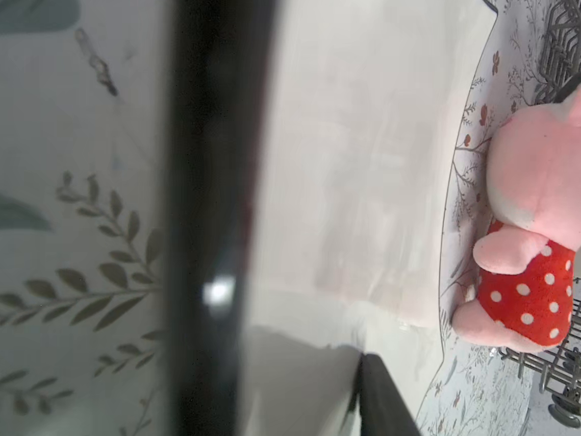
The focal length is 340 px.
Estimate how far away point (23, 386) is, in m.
0.078
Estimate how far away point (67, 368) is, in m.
0.083
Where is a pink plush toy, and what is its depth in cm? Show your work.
Location: (556, 147)
Edge pixels: (514, 349), (569, 95)
Size in the image = √((569 - 514)² + (349 - 95)²) = 260 px
Physical size ≈ 17.6 cm
Depth = focal length × physical size / size in the image = 340 × 17.6 / 260 = 23.0 cm
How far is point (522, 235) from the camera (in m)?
0.244
